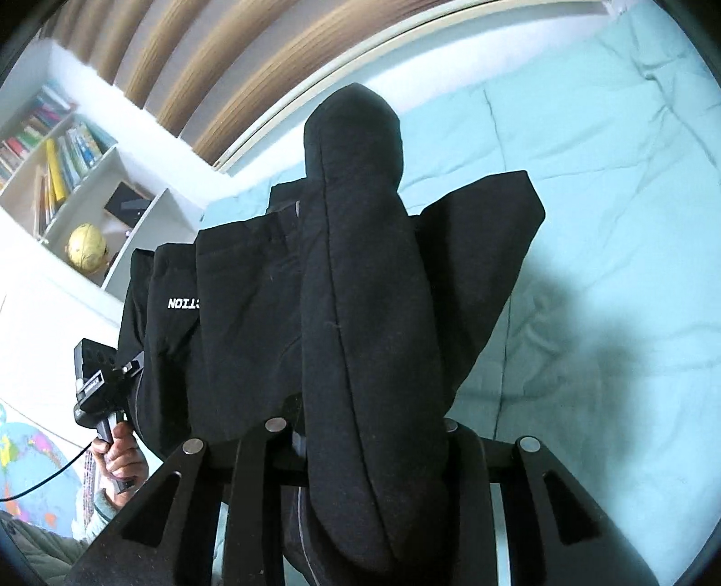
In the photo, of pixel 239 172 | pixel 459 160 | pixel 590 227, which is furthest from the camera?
pixel 239 172

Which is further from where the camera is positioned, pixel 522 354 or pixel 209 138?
pixel 209 138

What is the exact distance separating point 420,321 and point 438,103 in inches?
22.10

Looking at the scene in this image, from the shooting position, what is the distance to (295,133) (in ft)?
2.258

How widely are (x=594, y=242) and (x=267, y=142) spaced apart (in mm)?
828

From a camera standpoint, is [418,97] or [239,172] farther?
[239,172]

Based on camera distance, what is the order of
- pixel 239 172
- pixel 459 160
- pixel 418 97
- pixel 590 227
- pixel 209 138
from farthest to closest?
1. pixel 239 172
2. pixel 209 138
3. pixel 418 97
4. pixel 459 160
5. pixel 590 227

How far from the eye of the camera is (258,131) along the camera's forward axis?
67.4cm

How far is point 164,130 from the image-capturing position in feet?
2.143

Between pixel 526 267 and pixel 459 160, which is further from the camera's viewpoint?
pixel 459 160

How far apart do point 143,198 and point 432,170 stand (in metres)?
1.210

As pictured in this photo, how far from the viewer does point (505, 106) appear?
0.357 m

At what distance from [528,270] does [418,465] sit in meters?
0.280

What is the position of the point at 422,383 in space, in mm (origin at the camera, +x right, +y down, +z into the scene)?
(16, 24, 70)

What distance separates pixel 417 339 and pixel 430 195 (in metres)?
0.393

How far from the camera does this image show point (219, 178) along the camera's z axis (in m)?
0.852

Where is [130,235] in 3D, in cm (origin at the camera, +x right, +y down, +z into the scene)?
(-102.3, -26.2, 90.9)

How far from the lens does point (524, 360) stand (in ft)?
0.756

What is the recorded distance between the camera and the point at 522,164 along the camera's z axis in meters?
0.329

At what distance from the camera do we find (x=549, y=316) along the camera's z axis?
0.234 m

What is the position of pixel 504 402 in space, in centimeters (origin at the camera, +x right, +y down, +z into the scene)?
(13.5, 10.1, 22.1)

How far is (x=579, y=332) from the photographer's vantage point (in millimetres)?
204

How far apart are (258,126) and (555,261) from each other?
0.760 m
